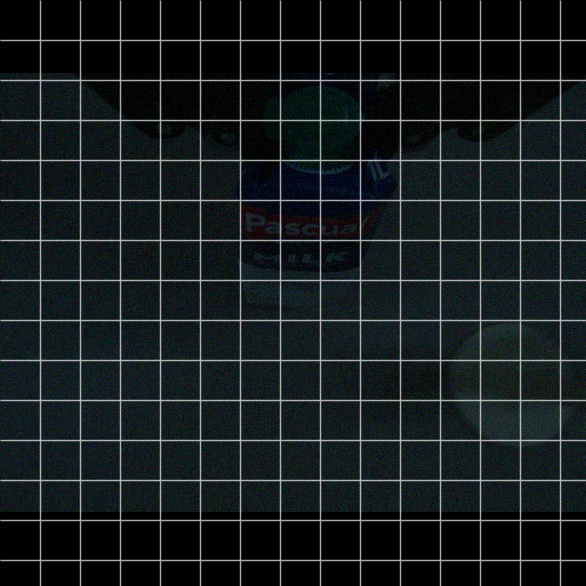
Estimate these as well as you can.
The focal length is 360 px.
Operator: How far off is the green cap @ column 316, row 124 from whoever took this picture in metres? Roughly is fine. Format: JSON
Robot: {"answer_m": 0.12}
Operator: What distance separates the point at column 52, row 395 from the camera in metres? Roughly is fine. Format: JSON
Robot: {"answer_m": 0.37}
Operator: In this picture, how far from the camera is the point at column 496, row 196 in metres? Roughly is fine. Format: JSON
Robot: {"answer_m": 0.41}
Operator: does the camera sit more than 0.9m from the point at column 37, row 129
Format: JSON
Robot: {"answer": false}
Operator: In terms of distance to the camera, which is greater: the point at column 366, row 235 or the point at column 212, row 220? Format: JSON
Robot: {"answer": "point at column 212, row 220"}
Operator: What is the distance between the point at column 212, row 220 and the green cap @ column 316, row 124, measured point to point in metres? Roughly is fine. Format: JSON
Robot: {"answer_m": 0.30}
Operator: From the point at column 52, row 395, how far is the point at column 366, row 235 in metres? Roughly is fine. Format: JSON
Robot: {"answer_m": 0.39}
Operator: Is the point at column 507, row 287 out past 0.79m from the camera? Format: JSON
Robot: {"answer": false}
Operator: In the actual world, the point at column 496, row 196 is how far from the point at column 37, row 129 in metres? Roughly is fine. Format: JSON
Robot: {"answer_m": 0.55}
